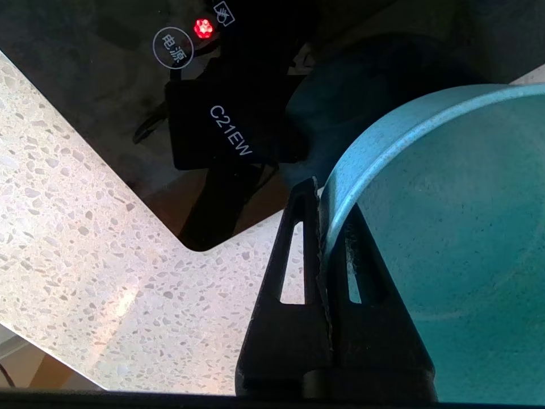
Pixel x=22, y=378 and the hob at x=104, y=85 sit about 134 centimeters from each other.
The depth of the hob at x=104, y=85 is 12 centimeters.
The Euclidean distance from the blue bowl at x=490, y=238 to pixel x=57, y=197 measures 18 centimeters.
The straight-line distance between pixel x=496, y=246 and pixel x=504, y=311 is 3 centimeters.
Pixel x=422, y=48 sits 13 centimeters from the camera.
